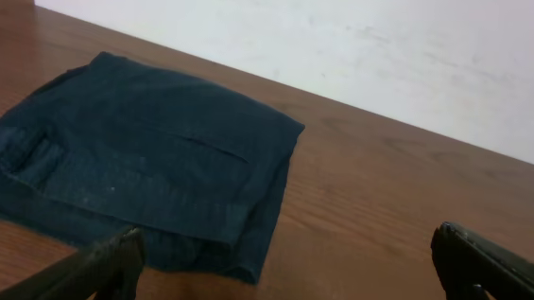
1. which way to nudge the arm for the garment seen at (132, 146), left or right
left
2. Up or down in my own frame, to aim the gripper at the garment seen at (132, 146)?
down
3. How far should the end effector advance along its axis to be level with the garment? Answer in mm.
175 millimeters
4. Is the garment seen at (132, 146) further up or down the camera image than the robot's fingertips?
up
